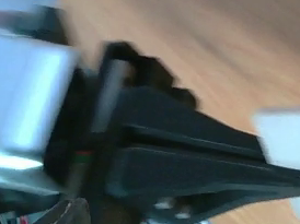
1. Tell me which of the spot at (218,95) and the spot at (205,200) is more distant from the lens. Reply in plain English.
Given the spot at (218,95) and the spot at (205,200), the farther one from the lens is the spot at (218,95).
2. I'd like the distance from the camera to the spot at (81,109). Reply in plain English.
In this image, the depth of the spot at (81,109) is roughly 19.6 cm.
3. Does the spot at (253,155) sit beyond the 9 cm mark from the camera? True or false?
True
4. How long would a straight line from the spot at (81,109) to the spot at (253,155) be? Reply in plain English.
The 3D distance between the spot at (81,109) and the spot at (253,155) comes to 7.8 cm.
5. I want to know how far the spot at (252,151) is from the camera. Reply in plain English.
From the viewpoint of this photo, the spot at (252,151) is 17.0 cm away.
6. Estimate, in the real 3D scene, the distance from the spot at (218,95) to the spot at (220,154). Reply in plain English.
The spot at (220,154) lies at a distance from the spot at (218,95) of about 18.8 cm.
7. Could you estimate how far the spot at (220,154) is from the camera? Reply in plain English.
The distance between the lens and the spot at (220,154) is 17.7 cm.
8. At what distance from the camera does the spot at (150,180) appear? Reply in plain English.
The spot at (150,180) is at a depth of 17.2 cm.
